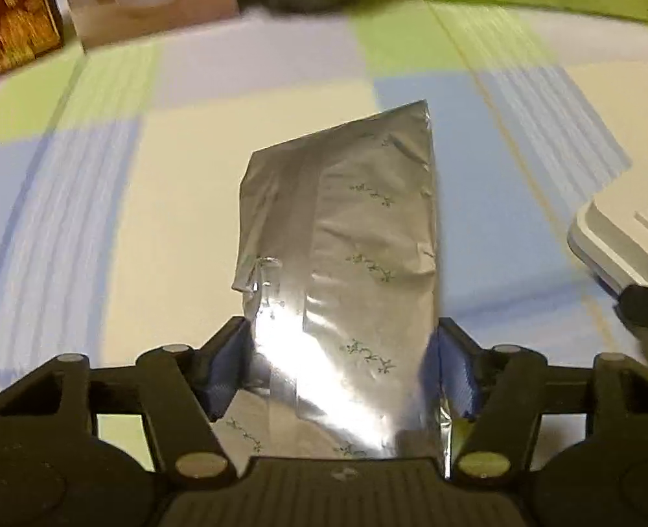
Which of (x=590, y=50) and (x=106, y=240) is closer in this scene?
(x=106, y=240)

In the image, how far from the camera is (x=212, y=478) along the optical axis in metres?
0.062

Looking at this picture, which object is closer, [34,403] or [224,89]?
[34,403]

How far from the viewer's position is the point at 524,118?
0.260 metres

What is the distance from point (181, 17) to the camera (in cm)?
32.3

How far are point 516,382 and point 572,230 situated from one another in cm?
14.8

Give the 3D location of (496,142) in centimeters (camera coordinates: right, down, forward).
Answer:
(9.5, -6.5, 24.9)

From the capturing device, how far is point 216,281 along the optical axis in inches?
8.13

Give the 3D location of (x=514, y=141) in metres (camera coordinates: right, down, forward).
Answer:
(0.106, -0.066, 0.249)

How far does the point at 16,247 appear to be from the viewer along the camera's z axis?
0.220 m

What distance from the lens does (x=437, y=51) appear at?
0.303 metres

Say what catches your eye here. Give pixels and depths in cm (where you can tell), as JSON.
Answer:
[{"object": "silver foil pouch", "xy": [346, 264]}, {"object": "checked tablecloth", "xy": [93, 160], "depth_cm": 25.4}]

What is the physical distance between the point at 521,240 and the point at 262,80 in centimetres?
18.5

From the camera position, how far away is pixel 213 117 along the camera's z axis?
0.270m

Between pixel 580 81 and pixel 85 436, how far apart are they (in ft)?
1.112

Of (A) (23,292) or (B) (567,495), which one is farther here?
(A) (23,292)

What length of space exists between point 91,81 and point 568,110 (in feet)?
1.068

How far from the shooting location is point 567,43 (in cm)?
31.0
